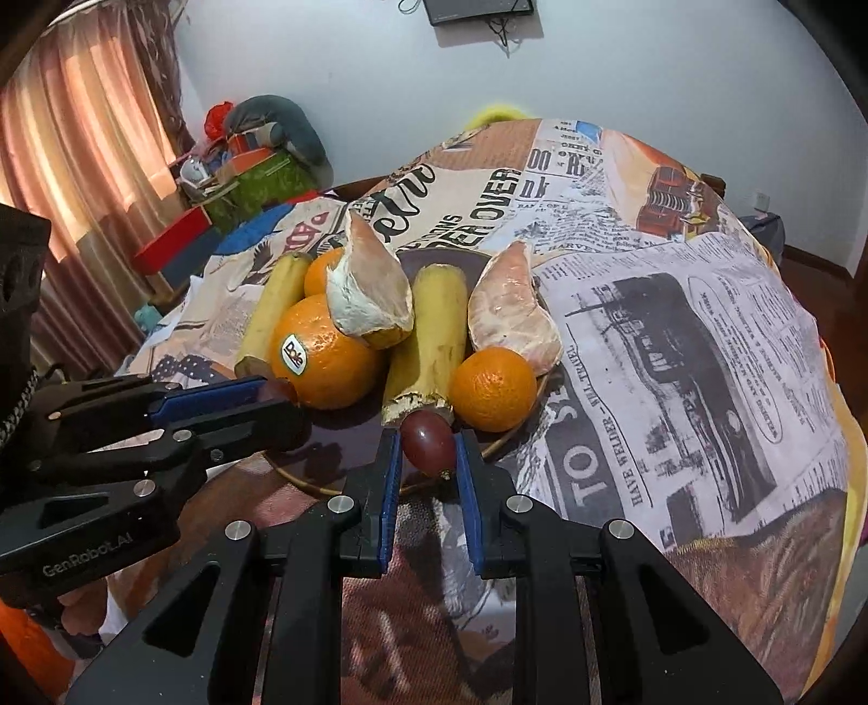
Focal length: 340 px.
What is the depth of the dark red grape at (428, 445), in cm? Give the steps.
Actual size ≈ 2.5 cm
Endpoints: (421, 409), (434, 476)
Size in pixels = √((434 − 421)² + (476 − 409)²) = 68 px
Distance = focal length × actual size ÷ size in pixels = 340 × 2.5 ÷ 68 = 12.5 cm
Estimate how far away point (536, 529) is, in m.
0.067
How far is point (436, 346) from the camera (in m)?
0.161
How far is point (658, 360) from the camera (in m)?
0.155
